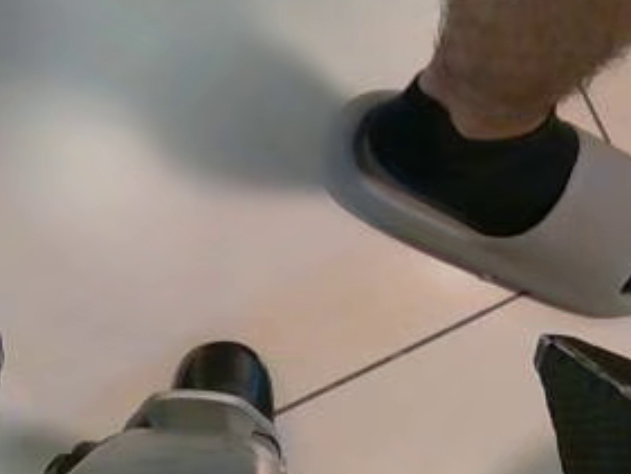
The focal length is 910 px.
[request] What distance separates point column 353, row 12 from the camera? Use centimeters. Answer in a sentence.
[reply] Point column 353, row 12 has a depth from the camera of 66.1cm.
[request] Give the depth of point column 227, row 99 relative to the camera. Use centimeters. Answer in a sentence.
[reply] Point column 227, row 99 lies at roughly 64.4cm from the camera.
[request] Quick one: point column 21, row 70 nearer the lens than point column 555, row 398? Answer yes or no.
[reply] no
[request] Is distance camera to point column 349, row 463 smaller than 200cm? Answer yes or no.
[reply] yes
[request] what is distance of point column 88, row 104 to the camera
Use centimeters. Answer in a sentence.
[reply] From the lens, point column 88, row 104 is about 63.3cm away.
